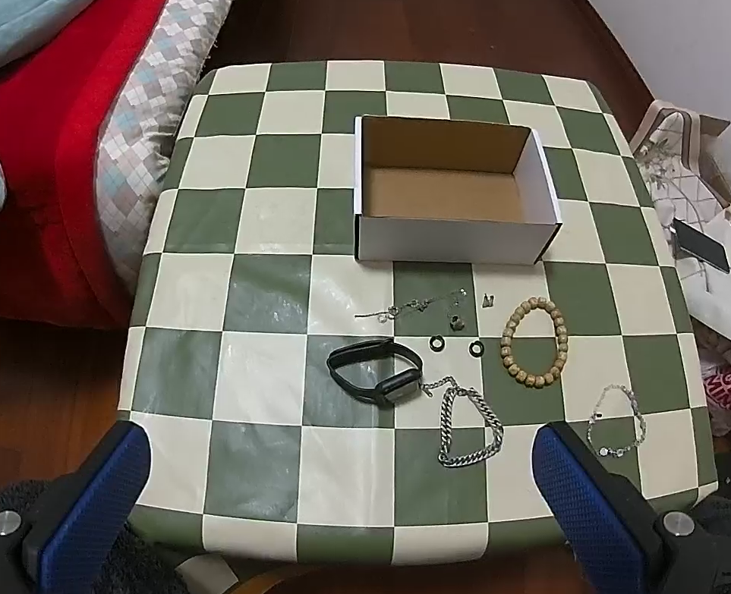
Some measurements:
How much distance separates the camera from the black wristband near [376, 369] (inches)? Seen from the camera, the black wristband near [376, 369] lies at a depth of 14.7 in.
What's the distance to the open white cardboard box near [452, 230] from the camera position (inches)? From the lens, the open white cardboard box near [452, 230] is about 14.6 in away.
Out of pixel [50, 253] and pixel [425, 403], which one is the farther away? Between pixel [425, 403] and pixel [50, 253], the one that lies farther from the camera is pixel [50, 253].
Measure how far pixel [597, 325] and the open white cardboard box near [452, 230] are from each other. [inches] Between pixel [597, 325] and the open white cardboard box near [452, 230], the distance is 6.6 in.
Give me the depth of the green-and-cream checked table near [258, 380]. [inches] The green-and-cream checked table near [258, 380] is at a depth of 14.4 in.
Tell me: pixel [434, 1] or pixel [372, 427], which is nearer the camera? Of pixel [434, 1] and pixel [372, 427], the lower depth value goes to pixel [372, 427].
How long would a straight line from the green-and-cream checked table near [258, 380] to the black wristband near [376, 369] be (inches)? The green-and-cream checked table near [258, 380] and the black wristband near [376, 369] are 3.8 in apart.
